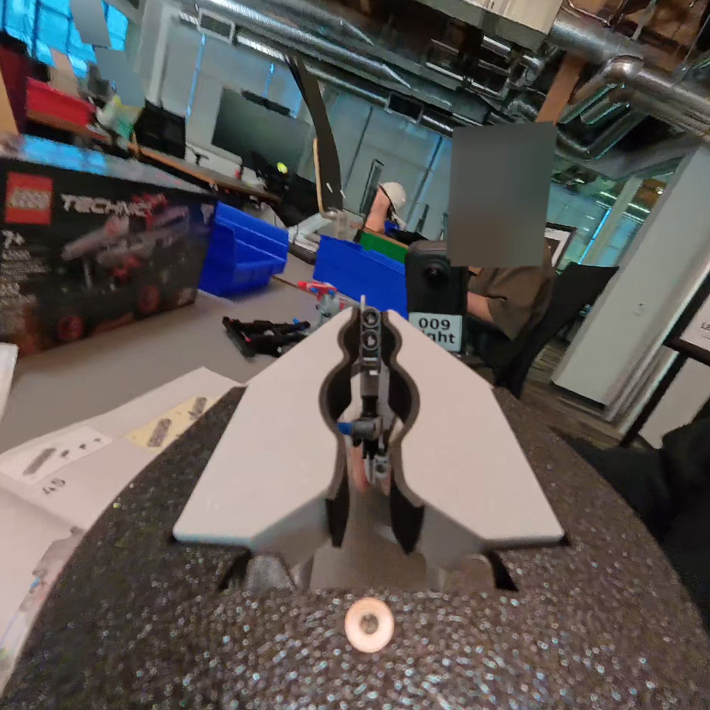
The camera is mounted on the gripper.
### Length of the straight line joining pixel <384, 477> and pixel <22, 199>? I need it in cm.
27.9 cm

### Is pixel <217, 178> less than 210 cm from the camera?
No

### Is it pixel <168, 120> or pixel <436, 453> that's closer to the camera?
Looks like pixel <436, 453>.

